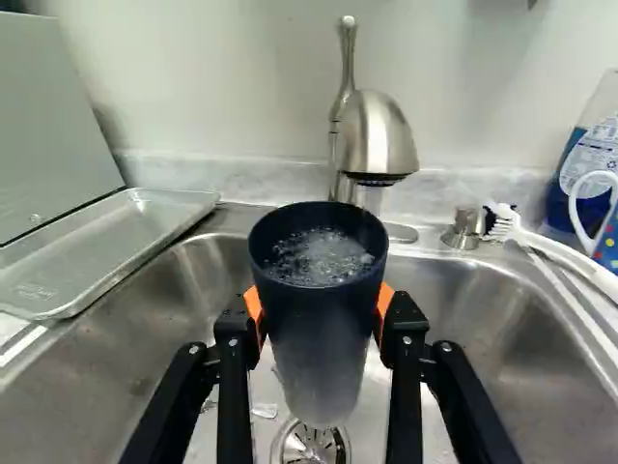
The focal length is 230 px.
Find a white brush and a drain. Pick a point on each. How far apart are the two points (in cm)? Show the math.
White brush: at (507, 227), depth ≈ 35.1 cm
Drain: at (299, 444), depth ≈ 33.7 cm
Gap across the image ≈ 45.3 cm
Depth gap = 35.1 − 33.7 = 1.4 cm
Distance = √(gap across the image² + depth gap²) = √(45.3² + 1.4²) = 45.3 cm
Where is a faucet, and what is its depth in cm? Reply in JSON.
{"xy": [372, 147], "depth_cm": 13.4}
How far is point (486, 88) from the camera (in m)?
0.35
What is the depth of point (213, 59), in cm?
39.9
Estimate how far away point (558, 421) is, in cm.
23.3
